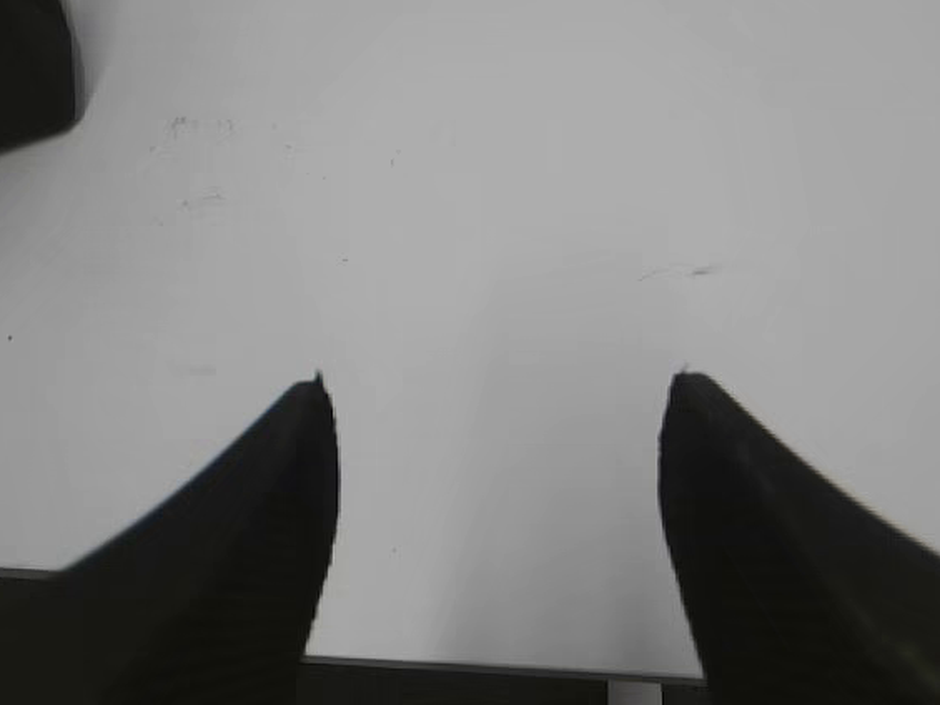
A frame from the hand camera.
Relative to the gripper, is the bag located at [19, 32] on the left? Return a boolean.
True
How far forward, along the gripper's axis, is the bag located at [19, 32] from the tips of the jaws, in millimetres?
314 mm.
